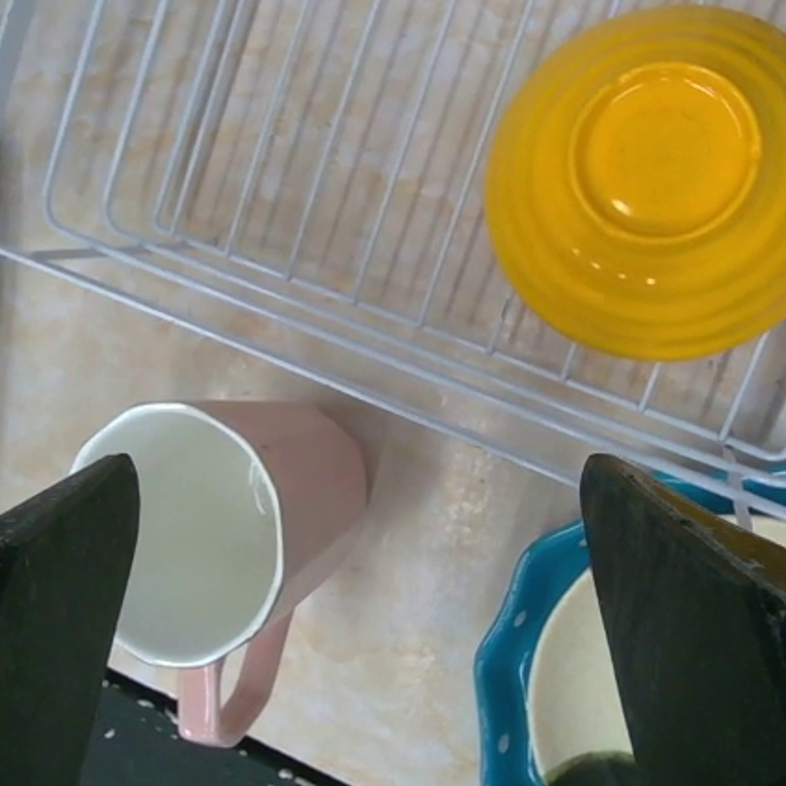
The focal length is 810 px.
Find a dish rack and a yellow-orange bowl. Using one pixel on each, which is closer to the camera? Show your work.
Dish rack: at (262, 60), depth ~ 36.5 cm
Yellow-orange bowl: at (673, 171), depth ~ 24.2 cm
Compare the depths: 24.2 < 36.5
Closer: yellow-orange bowl
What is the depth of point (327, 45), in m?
0.354
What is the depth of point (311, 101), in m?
0.357
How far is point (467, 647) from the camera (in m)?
0.336
